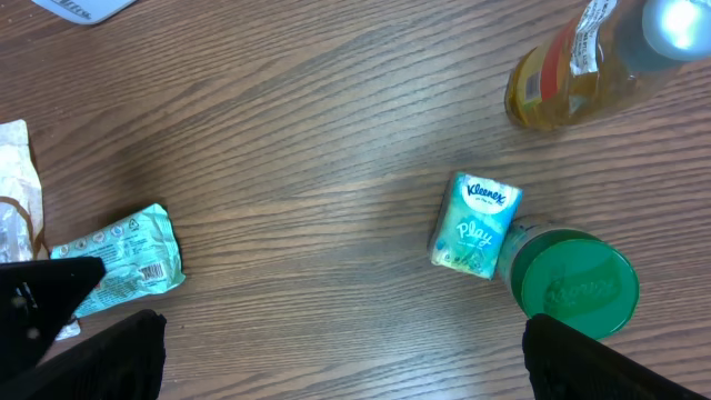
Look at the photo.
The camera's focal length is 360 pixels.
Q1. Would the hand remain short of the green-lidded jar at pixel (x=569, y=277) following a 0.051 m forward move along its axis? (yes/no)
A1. yes

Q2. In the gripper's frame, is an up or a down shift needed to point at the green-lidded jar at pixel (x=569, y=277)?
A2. down

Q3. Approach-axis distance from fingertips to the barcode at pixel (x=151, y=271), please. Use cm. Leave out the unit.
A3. 20.2

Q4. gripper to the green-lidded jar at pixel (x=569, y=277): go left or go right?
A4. right

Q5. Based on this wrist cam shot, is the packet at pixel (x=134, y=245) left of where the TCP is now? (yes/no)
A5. yes

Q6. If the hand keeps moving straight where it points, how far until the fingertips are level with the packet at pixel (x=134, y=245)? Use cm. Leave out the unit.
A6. 21.1

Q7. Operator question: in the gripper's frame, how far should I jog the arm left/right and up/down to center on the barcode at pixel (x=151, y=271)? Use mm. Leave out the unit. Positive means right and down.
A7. -188, 129

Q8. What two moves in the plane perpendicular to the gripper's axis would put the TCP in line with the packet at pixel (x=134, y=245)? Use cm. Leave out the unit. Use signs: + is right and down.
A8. -20.3, 10.6

